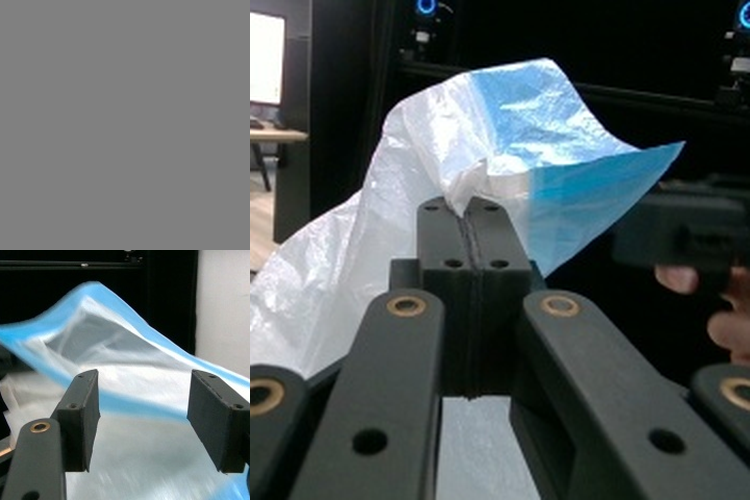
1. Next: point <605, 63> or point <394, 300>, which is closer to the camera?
Looks like point <394, 300>.
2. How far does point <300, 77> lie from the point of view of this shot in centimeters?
Roughly 176 cm from the viewpoint.
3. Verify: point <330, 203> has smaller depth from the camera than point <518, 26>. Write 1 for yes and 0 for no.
0
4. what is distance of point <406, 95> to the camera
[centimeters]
About 164 cm from the camera.
